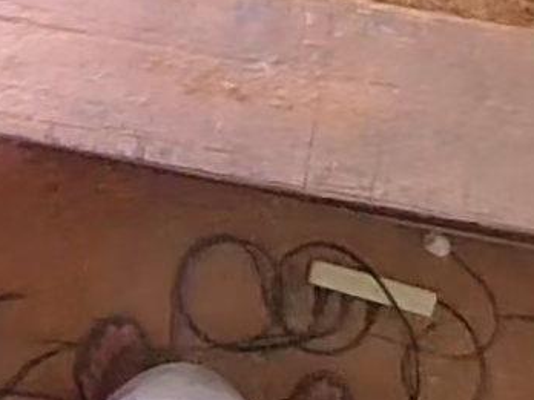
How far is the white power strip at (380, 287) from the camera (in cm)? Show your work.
Edge pixels: (308, 269), (436, 308)
True span ~ 22.2 cm
Apparent span = sqrt((436 - 308)**2 + (308 - 269)**2) = 134 px
Focal length ~ 920 px
Depth = focal length * true span / apparent span = 920 * 22.2 / 134 = 152.4 cm
